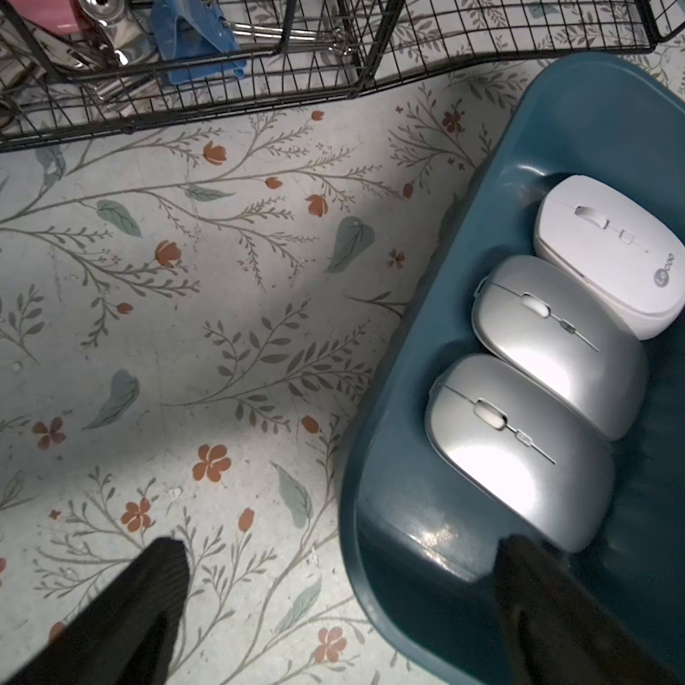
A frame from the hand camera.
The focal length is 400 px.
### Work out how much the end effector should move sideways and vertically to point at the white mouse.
right: 14.1 cm and up: 3.5 cm

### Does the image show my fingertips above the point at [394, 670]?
yes

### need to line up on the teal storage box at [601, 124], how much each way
right: 13.8 cm and up: 8.5 cm

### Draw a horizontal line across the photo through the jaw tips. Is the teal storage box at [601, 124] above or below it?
above

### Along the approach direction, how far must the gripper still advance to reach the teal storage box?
roughly 16.6 cm

